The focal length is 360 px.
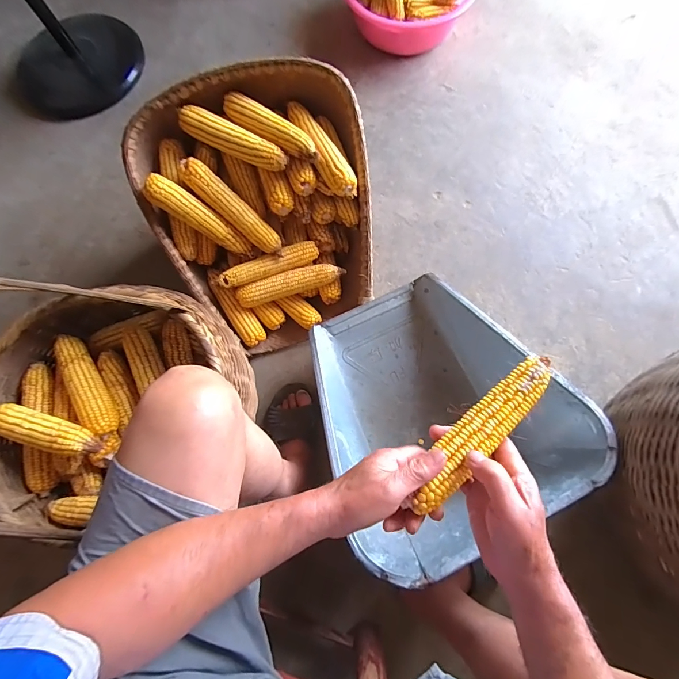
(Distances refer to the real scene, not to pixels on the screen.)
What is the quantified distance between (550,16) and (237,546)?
1.563 metres

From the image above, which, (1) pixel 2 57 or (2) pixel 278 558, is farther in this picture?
(1) pixel 2 57

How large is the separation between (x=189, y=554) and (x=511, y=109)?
3.986 feet

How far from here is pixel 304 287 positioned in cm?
75.6

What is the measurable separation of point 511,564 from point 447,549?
0.793 ft

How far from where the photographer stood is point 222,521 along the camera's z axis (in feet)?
1.039

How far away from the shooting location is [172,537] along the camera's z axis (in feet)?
0.980

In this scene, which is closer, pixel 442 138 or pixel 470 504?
pixel 470 504

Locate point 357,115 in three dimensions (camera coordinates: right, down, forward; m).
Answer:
(0.034, -0.421, 0.674)

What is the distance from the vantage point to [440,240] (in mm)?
888

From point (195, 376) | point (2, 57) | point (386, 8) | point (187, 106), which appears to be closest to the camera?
point (195, 376)

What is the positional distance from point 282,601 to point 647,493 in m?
0.669

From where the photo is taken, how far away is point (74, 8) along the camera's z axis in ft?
3.564

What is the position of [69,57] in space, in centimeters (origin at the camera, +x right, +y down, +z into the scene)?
(-71.5, -74.5, 94.9)

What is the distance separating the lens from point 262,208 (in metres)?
0.740

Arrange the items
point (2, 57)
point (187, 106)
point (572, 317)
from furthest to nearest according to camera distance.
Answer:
point (2, 57) > point (572, 317) > point (187, 106)

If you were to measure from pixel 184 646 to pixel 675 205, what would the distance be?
1308 millimetres

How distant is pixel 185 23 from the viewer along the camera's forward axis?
3.495ft

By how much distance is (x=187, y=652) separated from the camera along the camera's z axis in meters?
0.345

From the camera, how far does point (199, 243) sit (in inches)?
29.20

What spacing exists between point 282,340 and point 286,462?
0.306m

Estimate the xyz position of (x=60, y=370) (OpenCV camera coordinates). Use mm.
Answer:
(-465, 52, 597)

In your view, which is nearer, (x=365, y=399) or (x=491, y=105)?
(x=365, y=399)
